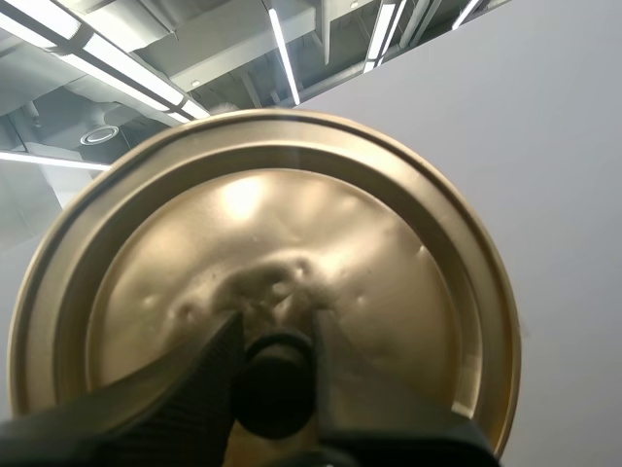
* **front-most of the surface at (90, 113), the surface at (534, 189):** the surface at (534, 189)
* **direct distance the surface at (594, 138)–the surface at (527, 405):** 33 cm
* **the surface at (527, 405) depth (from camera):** 41 cm
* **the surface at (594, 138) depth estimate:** 46 cm
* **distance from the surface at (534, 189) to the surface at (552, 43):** 20 cm
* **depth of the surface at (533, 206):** 46 cm
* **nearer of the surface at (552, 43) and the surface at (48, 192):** the surface at (552, 43)
